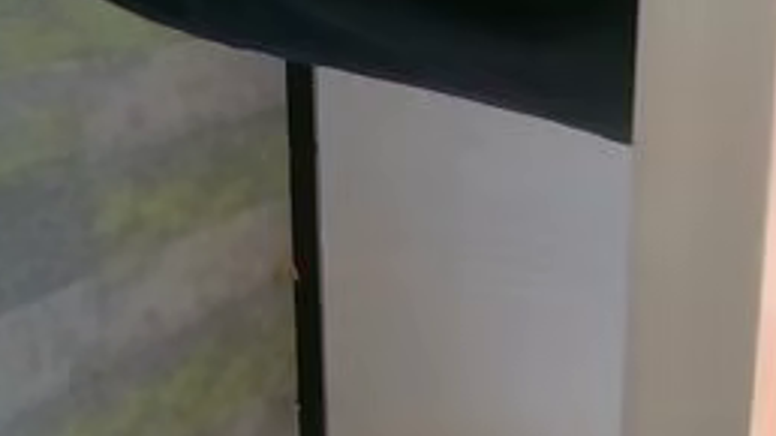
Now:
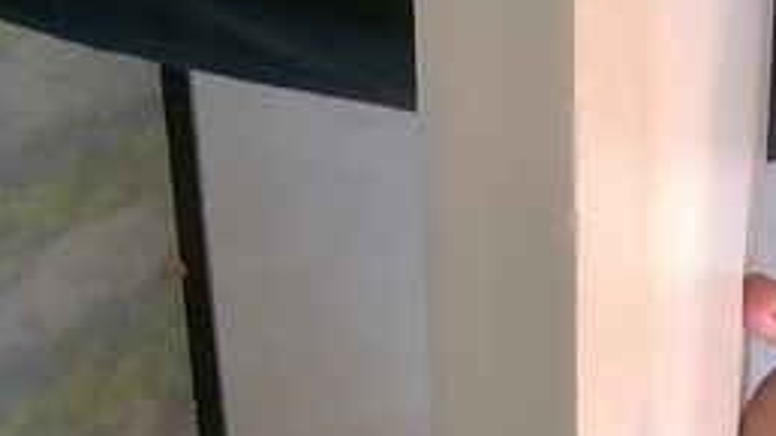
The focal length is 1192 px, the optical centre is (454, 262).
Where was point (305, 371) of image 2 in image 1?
[407, 381]
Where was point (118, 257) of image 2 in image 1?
[236, 259]
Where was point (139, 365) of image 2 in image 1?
[248, 365]
